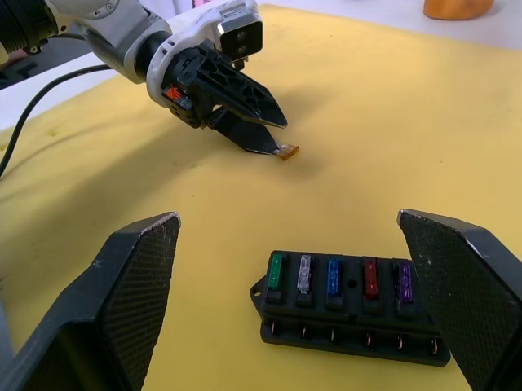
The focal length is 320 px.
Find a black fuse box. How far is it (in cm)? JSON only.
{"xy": [357, 305], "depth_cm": 14.8}
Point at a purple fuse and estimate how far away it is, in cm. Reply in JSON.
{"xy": [404, 270], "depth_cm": 15.2}
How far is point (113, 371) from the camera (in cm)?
6.0
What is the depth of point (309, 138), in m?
0.283
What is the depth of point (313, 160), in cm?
26.3
